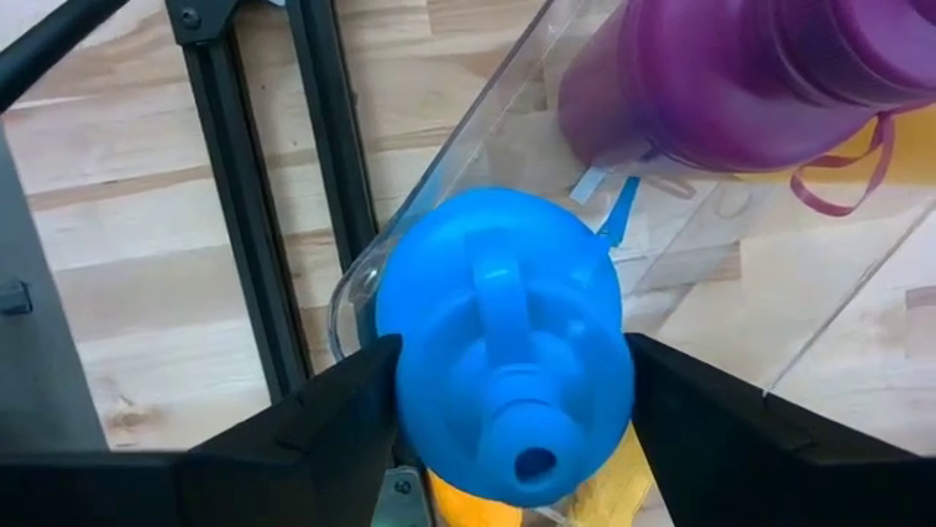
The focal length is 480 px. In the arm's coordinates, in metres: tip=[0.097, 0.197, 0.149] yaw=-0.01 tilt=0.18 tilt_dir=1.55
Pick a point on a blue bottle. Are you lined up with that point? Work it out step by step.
Blue bottle: at (503, 337)
Going straight down, the gripper lands at: (515, 350)
Offset right in the picture ≈ -0.004 m
Offset up in the picture ≈ 0.013 m
Picture right, in the arm's axes = (cos(yaw), sin(yaw)) = (cos(-0.01), sin(-0.01)) = (1.000, -0.010)
Picture up, in the arm's axes = (-sin(yaw), cos(yaw)) = (0.010, 1.000)
Move = offset right * picture right + offset up * picture up = -0.004 * (1.000, -0.010) + 0.013 * (0.010, 1.000) = (-0.004, 0.013) m
Goal = tip + move = (0.097, 0.197) + (-0.004, 0.013) = (0.093, 0.210) m
Distance to move = sqrt((-0.004)^2 + 0.013^2) = 0.014 m
Lined up (within 0.02 m)? 0.014 < 0.02, so yes
